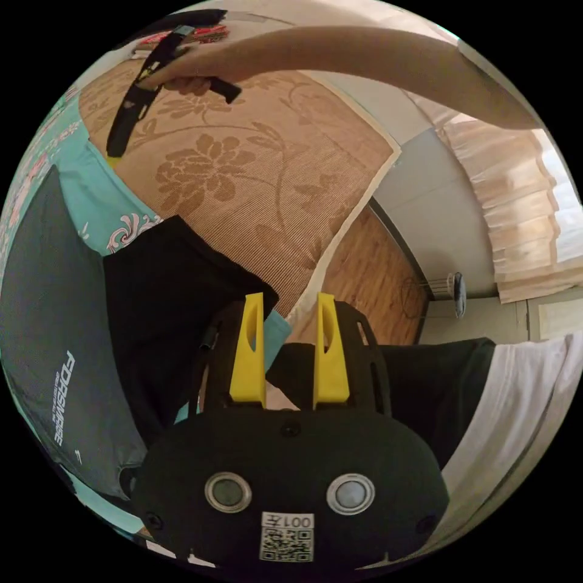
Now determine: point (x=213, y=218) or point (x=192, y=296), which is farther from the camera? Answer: point (x=213, y=218)
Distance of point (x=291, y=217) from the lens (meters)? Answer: around 0.34 metres
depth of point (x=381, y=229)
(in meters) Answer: around 1.69 metres
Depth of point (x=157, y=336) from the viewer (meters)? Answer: around 0.20 metres
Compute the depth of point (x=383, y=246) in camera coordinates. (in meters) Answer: around 1.66 metres
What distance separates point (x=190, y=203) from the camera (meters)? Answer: around 0.27 metres
